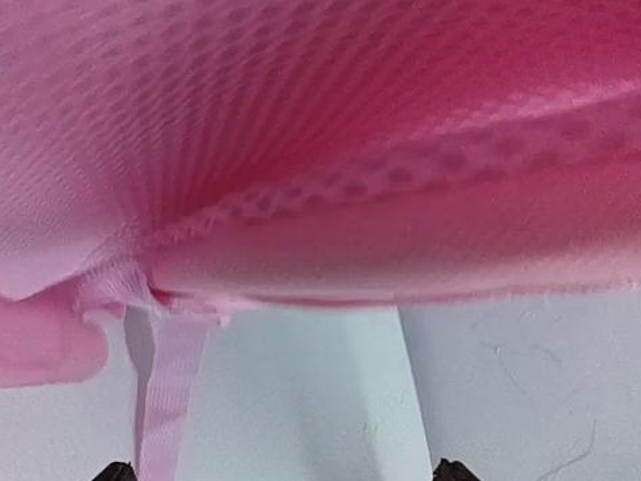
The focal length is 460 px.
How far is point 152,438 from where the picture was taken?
0.745 ft

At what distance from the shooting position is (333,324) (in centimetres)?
42.8

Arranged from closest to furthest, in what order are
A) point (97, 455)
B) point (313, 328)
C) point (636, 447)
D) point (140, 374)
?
point (97, 455) → point (140, 374) → point (313, 328) → point (636, 447)

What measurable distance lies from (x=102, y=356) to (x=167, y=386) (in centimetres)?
4.9

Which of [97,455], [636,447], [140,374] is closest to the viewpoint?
[97,455]

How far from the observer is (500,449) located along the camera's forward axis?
557 millimetres

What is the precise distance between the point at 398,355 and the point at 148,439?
0.373 metres

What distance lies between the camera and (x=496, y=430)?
0.559m

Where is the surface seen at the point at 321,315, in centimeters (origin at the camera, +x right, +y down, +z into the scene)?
(0.1, 6.8, 41.3)

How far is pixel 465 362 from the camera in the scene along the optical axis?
576 millimetres

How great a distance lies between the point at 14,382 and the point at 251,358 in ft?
0.583

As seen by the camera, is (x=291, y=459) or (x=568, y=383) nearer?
(x=291, y=459)

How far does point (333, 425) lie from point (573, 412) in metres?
0.348

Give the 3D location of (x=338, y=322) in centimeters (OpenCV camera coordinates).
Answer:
(1.8, 7.9, 43.9)

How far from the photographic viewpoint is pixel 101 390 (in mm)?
208

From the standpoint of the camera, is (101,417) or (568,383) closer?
(101,417)

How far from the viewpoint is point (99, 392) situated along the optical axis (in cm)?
20.7

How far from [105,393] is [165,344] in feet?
0.168

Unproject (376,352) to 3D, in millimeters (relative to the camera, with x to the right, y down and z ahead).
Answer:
(62, 122, 495)

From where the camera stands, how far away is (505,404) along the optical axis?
553mm

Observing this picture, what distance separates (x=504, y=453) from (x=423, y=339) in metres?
0.201

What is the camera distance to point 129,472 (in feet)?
0.282

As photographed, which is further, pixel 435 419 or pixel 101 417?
pixel 435 419
